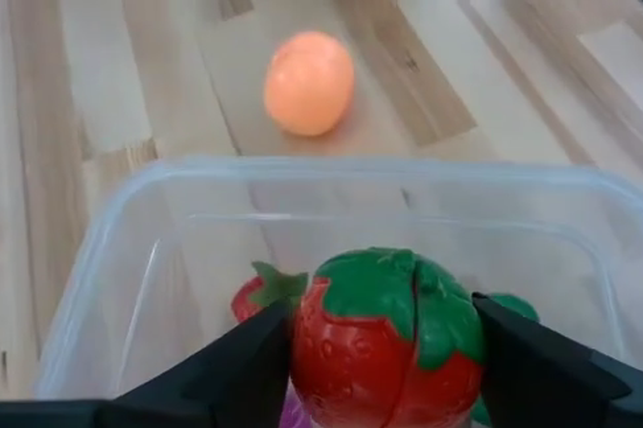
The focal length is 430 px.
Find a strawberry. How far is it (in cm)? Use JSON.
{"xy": [382, 340], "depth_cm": 8.1}
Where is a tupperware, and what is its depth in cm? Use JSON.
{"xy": [108, 285], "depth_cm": 13.0}
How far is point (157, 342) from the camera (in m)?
0.202
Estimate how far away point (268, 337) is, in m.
0.083
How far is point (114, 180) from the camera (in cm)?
24.4
